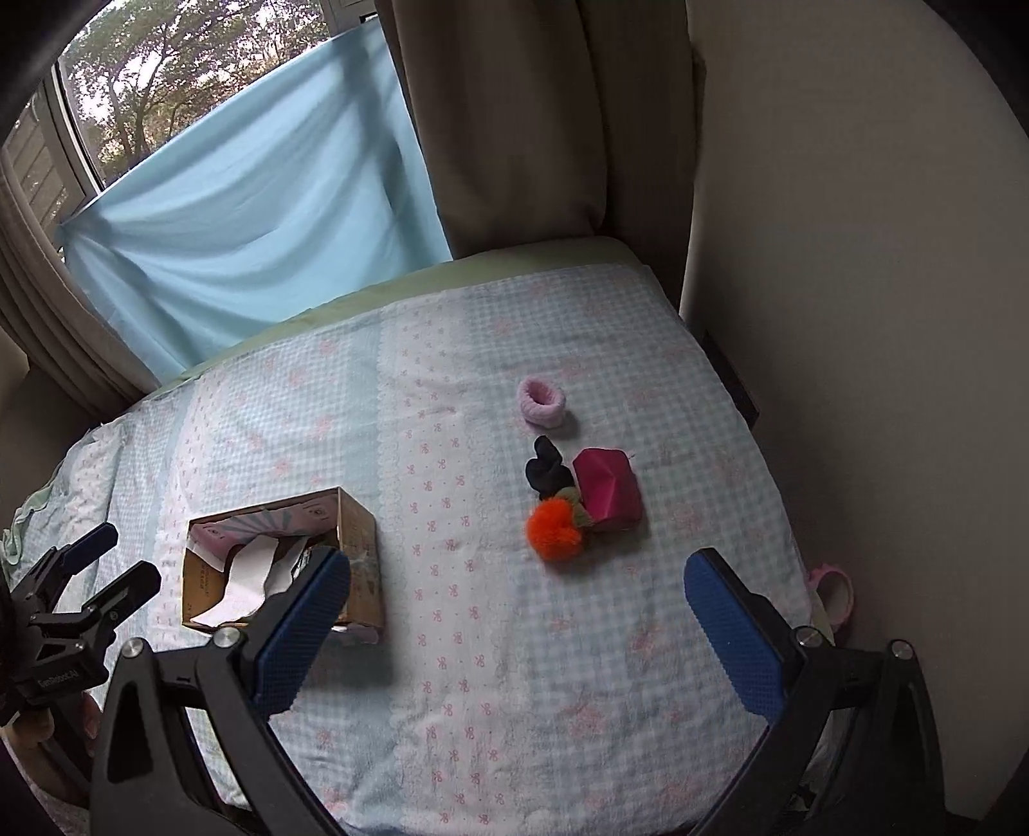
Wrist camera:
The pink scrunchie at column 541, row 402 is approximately 7.0 cm in width.
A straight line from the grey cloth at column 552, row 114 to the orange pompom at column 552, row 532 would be 70.8 cm long.
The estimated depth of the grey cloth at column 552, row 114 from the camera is 53.8 cm.
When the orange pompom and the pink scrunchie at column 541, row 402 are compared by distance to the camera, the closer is the orange pompom.
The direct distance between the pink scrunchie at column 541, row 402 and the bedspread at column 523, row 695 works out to 38.6 cm.
